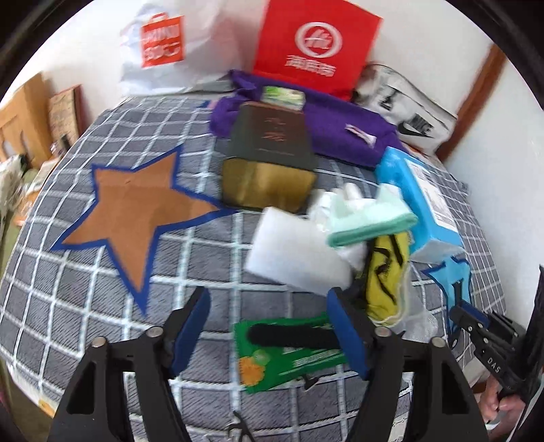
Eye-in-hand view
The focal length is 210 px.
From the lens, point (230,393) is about 116 mm away.
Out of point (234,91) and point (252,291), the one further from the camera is point (234,91).
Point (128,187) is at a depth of 182 mm.
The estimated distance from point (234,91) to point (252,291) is 391 mm.
